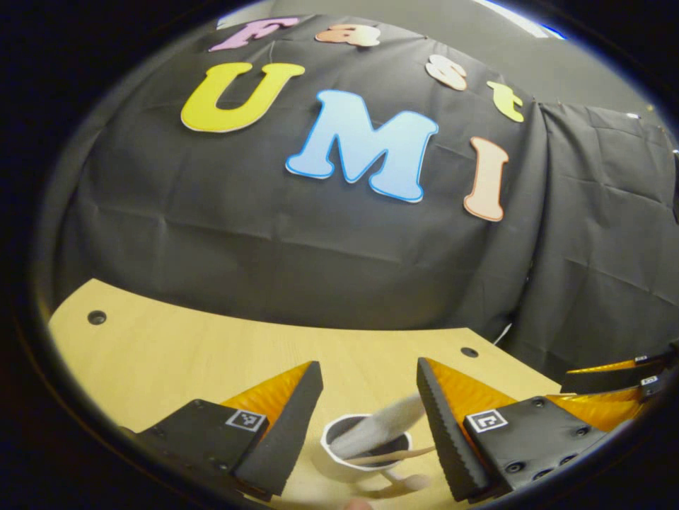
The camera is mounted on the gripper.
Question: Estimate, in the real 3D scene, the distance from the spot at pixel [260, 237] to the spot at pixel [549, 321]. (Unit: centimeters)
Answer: Roughly 124.6 cm in a straight line.

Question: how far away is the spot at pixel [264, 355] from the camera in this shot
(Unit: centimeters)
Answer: That's 37.1 cm.

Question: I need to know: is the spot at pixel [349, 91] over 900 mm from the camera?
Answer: No.

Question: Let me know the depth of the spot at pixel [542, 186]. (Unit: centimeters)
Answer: Looks like 69.8 cm.

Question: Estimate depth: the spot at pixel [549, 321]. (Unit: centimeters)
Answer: About 66.9 cm.

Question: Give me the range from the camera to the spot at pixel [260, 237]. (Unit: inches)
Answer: The camera is 22.3 in from the spot at pixel [260, 237].

